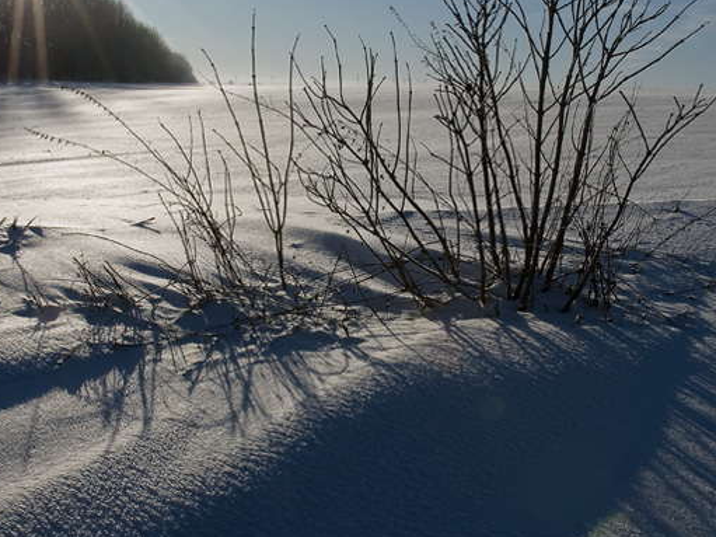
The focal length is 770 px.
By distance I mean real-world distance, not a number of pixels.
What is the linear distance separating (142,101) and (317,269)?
10.1 meters

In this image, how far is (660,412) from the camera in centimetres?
171

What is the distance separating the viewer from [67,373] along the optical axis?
6.16 ft

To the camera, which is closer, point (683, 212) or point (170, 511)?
point (170, 511)

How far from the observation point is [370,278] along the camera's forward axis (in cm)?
261

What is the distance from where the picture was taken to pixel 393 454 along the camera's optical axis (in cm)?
151

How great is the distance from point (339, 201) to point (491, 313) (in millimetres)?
2033

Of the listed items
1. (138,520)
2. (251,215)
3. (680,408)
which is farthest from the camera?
(251,215)

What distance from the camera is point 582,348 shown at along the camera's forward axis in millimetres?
1976

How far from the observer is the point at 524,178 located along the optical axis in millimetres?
4694

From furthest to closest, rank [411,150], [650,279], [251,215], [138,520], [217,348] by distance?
[411,150] → [251,215] → [650,279] → [217,348] → [138,520]

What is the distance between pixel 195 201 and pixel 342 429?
4.59 feet

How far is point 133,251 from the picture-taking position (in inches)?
110

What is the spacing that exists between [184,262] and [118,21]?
27.6 meters

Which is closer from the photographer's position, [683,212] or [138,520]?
[138,520]

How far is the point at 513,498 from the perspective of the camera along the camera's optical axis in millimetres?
1390

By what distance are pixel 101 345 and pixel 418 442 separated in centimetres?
94

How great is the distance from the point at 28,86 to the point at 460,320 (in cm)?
1430

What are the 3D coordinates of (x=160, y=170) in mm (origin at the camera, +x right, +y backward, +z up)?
(-1327, -5202, 660)

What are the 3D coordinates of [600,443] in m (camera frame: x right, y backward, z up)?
(0.50, -1.58, -0.36)

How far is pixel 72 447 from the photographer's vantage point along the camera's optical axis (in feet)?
4.99

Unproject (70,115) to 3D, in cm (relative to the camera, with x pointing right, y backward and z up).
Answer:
(-358, -966, 191)

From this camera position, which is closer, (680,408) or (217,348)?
(680,408)
